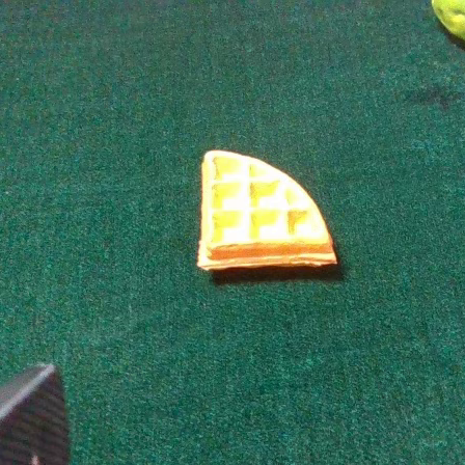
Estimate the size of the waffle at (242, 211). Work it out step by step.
Physical size ~ 7.6 cm
Edge pixels: (200, 211), (319, 211)
Apparent size = 319 - 200 = 119 px
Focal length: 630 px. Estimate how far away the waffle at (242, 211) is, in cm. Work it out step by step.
Depth = focal length * physical size / apparent size = 630 * 7.6 / 119 = 40.2 cm
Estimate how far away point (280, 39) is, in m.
0.528
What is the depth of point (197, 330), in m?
0.389
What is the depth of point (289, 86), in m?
0.500
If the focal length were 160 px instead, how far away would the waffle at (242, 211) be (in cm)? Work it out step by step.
Depth = focal length * physical size / apparent size = 160 * 7.6 / 119 = 10.2 cm
